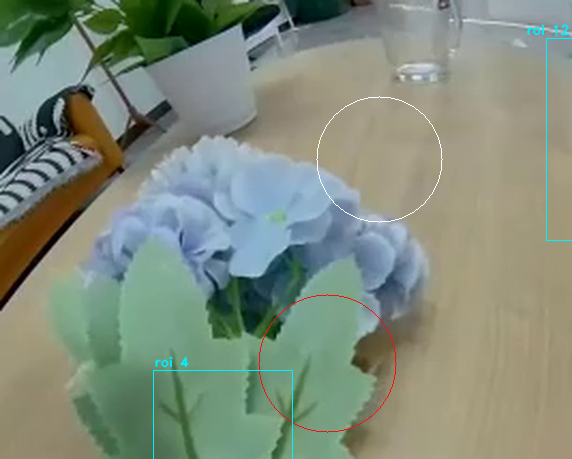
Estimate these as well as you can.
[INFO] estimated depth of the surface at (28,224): 41.0 inches
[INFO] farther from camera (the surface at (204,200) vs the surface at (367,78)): the surface at (367,78)
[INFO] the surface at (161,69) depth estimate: 12.2 inches
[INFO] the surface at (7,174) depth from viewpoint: 48.4 inches
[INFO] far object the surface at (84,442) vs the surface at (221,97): the surface at (221,97)
